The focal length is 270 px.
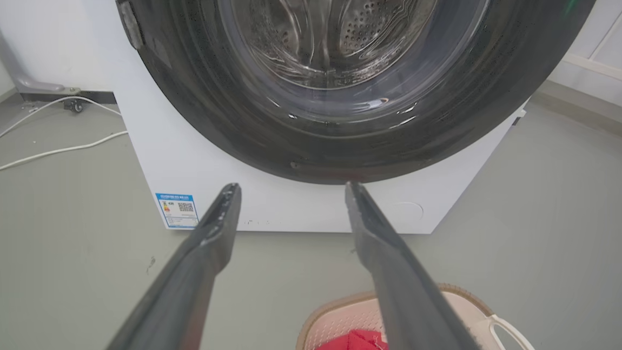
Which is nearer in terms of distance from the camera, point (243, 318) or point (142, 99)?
point (142, 99)

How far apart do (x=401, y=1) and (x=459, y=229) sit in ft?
1.905

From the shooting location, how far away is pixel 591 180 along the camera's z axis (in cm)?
92.2

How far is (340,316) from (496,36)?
1.377 feet

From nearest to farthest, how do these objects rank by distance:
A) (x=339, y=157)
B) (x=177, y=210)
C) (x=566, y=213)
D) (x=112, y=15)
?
(x=112, y=15)
(x=339, y=157)
(x=177, y=210)
(x=566, y=213)

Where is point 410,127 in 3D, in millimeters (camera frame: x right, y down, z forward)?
(140, -67, 379)

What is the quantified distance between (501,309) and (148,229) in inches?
31.45

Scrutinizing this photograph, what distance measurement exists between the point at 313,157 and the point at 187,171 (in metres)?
0.232

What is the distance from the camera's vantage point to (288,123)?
38.3cm

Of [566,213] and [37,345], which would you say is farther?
[566,213]

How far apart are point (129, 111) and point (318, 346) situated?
1.520ft

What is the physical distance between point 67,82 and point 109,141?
1.153 feet

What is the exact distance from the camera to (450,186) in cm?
53.9

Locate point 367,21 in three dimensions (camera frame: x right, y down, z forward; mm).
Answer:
(80, -218, 377)

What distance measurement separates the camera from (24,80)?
88.4 centimetres

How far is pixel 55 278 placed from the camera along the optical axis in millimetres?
505

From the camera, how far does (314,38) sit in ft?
1.269

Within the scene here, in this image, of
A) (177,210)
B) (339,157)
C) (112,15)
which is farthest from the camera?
(177,210)

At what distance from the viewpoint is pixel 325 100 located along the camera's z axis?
0.406 meters

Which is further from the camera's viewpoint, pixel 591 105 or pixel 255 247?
pixel 591 105

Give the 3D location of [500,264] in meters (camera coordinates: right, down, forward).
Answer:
(0.451, 0.213, 0.641)

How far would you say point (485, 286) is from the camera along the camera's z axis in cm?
59.4

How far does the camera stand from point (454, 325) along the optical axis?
0.054m
